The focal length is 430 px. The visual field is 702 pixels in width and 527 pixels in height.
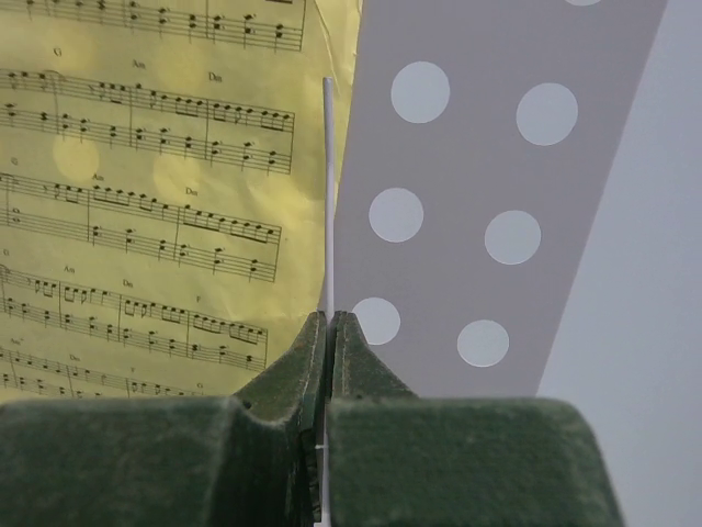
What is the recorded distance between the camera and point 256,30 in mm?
146

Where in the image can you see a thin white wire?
[329, 198]

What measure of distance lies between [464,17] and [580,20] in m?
0.04

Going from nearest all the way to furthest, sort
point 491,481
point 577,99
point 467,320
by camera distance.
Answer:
1. point 491,481
2. point 577,99
3. point 467,320

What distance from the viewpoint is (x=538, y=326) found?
168mm

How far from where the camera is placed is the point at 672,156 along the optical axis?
14.9 cm

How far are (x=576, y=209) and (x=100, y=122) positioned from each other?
7.13 inches

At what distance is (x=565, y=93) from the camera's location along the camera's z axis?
14.5cm

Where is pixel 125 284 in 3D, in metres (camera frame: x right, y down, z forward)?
(-0.096, 0.008, 0.179)

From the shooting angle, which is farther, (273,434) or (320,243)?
(320,243)

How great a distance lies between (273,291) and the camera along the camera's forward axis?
0.17 metres

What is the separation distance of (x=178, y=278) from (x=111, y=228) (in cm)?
3.4

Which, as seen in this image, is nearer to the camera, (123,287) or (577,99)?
(577,99)

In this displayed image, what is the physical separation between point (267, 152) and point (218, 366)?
0.09m

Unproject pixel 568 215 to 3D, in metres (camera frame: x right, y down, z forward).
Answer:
(0.078, -0.019, 0.156)

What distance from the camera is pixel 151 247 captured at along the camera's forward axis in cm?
17.3

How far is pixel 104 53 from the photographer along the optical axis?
0.16 meters

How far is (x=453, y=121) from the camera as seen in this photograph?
0.15m
